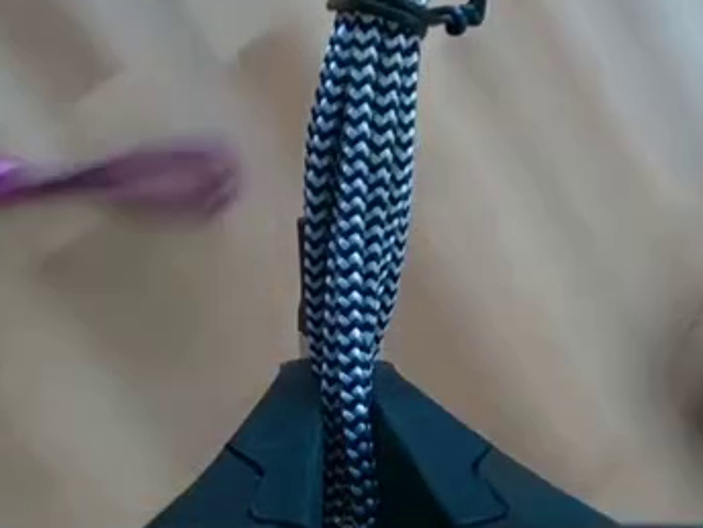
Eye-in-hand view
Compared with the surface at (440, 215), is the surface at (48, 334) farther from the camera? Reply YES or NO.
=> NO.
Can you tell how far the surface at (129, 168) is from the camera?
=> Roughly 28.9 centimetres.
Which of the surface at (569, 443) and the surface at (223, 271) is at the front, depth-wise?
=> The surface at (223, 271).
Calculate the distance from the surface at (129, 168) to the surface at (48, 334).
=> Roughly 8.3 centimetres.
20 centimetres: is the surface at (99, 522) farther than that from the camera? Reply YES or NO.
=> YES.
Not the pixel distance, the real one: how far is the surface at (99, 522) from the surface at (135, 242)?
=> Roughly 13.1 centimetres.
